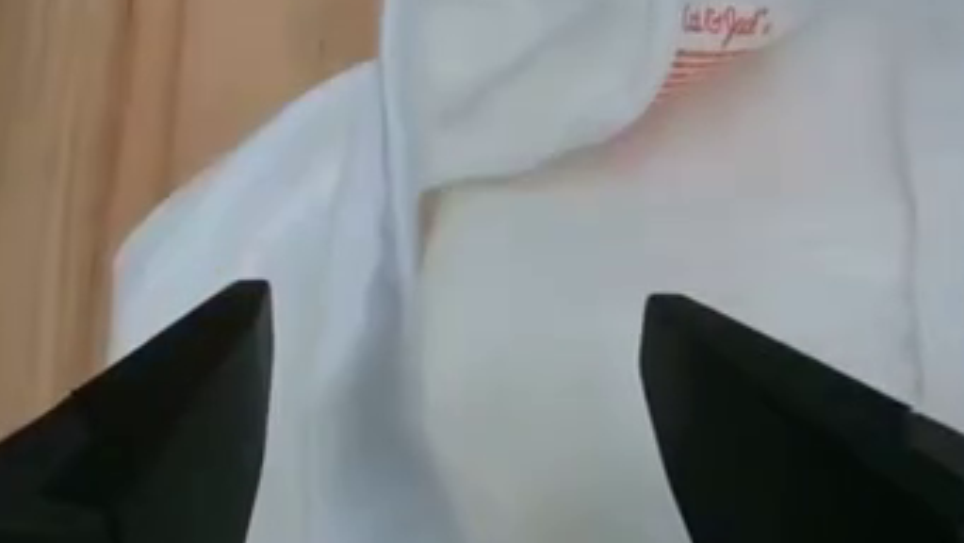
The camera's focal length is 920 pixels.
Operator: Within the frame, could more equal-width items be lined up side by side to the right of the orange-lettered neck label seen at (733, 38) than to its left? Answer in JSON.
Robot: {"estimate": "no"}
Operator: To put the orange-lettered neck label seen at (733, 38) at the image centre by sliding the object itself, should it move right or left? Answer in JSON.
Robot: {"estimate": "left"}
